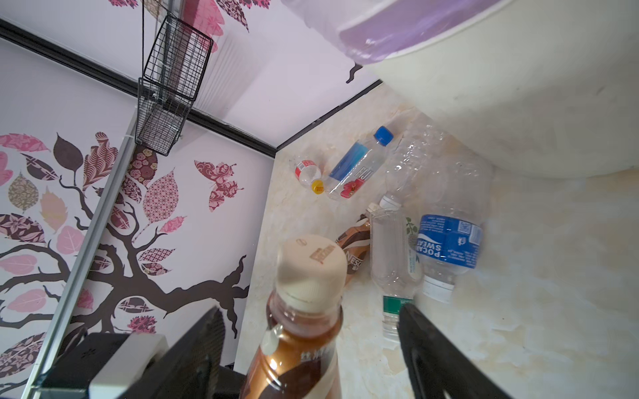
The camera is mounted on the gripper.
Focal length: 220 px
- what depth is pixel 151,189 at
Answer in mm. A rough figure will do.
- 685 millimetres.
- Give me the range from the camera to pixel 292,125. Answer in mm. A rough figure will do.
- 778 millimetres.
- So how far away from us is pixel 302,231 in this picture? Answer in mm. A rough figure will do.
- 599 millimetres.
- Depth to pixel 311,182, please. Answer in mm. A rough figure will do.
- 563 millimetres.
